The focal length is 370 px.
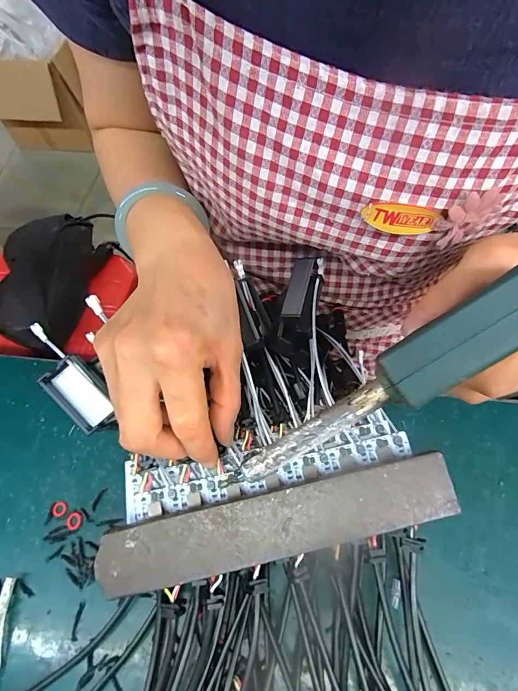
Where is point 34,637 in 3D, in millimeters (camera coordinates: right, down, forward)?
(-139, 181, 229)

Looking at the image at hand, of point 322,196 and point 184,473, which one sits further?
point 184,473

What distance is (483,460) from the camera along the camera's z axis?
0.855ft

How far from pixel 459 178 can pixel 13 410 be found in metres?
0.344

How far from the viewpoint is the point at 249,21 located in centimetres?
17.3

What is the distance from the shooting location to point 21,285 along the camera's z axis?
538 millimetres

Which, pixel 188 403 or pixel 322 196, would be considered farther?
pixel 322 196

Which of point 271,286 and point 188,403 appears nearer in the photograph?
point 188,403

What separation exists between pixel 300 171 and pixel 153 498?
21.2cm

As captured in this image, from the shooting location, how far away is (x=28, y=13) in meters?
1.313

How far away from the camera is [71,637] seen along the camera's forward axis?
22.7 cm

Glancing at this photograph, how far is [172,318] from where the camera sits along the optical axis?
0.182m

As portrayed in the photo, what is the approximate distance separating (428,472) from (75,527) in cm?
23.2

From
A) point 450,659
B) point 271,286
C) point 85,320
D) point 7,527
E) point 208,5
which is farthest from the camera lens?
point 85,320

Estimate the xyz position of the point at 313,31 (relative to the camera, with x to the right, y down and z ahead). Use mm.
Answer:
(25, -145, 171)

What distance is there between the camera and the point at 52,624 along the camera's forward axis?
9.09 inches

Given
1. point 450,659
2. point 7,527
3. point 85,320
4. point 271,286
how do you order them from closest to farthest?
point 450,659
point 7,527
point 271,286
point 85,320

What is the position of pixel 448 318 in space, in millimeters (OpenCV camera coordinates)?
(76, -11, 148)

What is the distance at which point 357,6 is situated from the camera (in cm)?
15.8

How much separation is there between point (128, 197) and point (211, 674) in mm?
302

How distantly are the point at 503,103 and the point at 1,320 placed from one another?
610 mm

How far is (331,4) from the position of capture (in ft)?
0.525

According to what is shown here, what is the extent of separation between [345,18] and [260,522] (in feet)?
0.818
